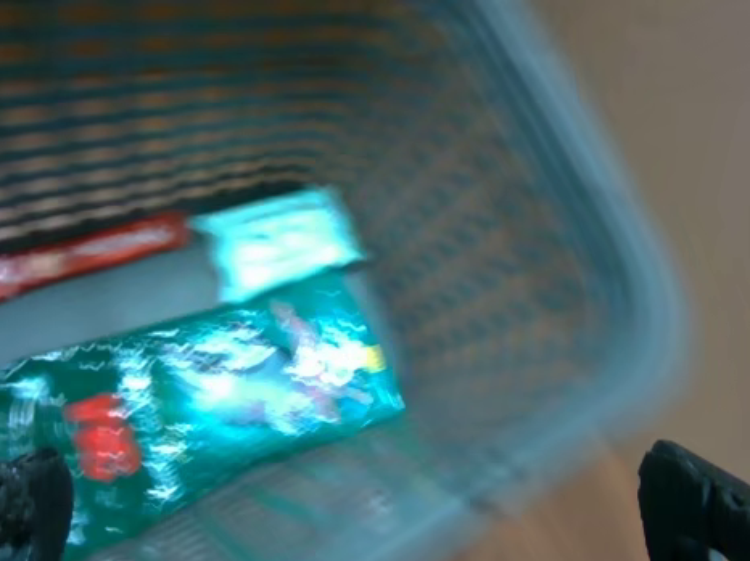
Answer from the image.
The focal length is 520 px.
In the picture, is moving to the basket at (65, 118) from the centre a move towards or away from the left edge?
Towards.

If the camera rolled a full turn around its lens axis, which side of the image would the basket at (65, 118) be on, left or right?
Left.

